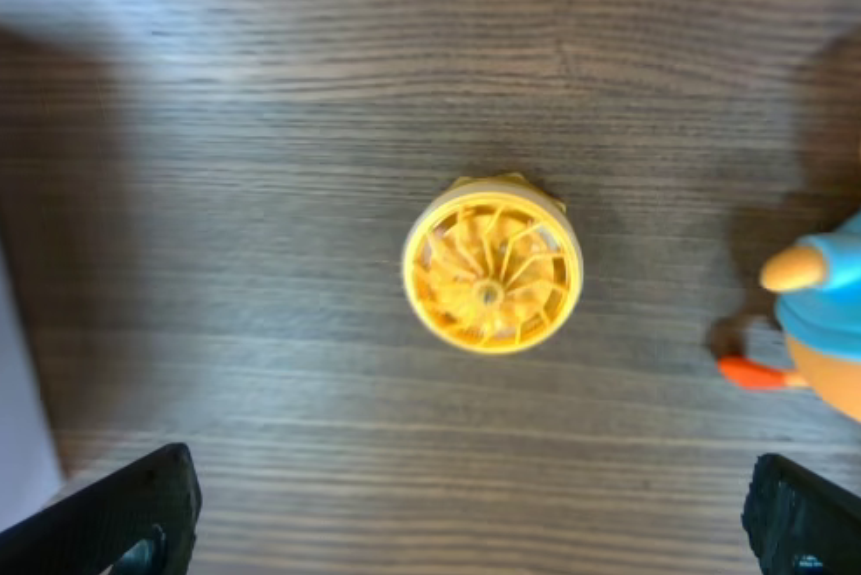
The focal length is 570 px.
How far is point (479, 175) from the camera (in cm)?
17.5
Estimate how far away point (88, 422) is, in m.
0.228
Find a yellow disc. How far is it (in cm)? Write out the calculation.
Pixel: (493, 264)
Endpoints: (404, 263), (582, 263)
Size in the image = 582 - 404 = 178 px
Actual size ≈ 5.0 cm
Depth = focal length · actual size / size in the image = 570 · 5.0 / 178 = 16.0 cm
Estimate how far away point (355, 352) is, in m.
0.203
